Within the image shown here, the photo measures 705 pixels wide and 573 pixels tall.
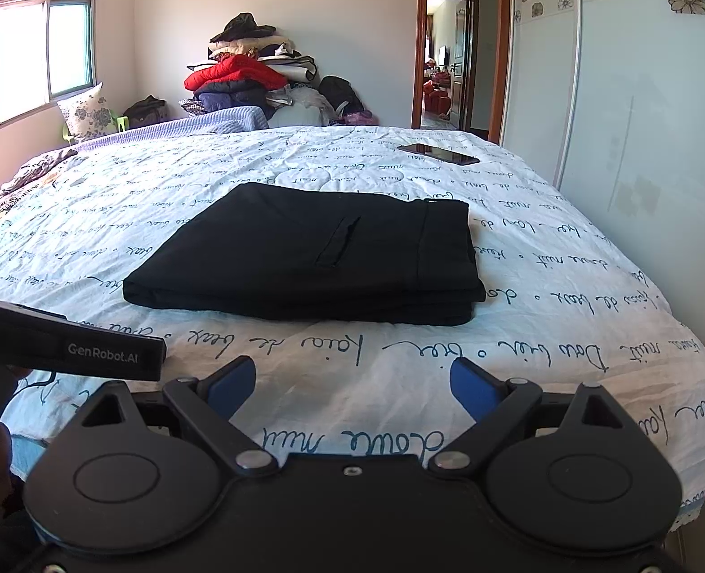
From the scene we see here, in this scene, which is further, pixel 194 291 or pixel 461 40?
pixel 461 40

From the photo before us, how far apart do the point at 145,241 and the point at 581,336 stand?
1.427 ft

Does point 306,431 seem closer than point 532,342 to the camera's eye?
Yes

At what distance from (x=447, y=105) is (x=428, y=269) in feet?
15.356

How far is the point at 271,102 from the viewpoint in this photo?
2007 mm

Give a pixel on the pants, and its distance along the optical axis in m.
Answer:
(307, 260), 0.252 m

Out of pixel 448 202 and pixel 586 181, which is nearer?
pixel 448 202

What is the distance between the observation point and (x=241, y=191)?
1.280 feet

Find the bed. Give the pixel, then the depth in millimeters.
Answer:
(307,422), 155 millimeters

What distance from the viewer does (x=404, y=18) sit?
1998 mm

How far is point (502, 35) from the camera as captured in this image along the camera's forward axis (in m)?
1.196

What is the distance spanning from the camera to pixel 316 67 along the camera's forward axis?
89.97 inches

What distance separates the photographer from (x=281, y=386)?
171 mm

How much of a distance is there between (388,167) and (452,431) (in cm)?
45.1

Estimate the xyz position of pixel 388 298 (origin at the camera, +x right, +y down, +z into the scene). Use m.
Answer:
(0.024, 0.008, 0.221)

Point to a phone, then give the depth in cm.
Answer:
(437,154), 59.5 cm

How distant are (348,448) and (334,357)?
0.195ft

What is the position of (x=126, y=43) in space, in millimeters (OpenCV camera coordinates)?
(-2174, -2326, 2004)

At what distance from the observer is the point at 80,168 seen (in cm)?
72.6

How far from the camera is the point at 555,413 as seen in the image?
3.10 inches
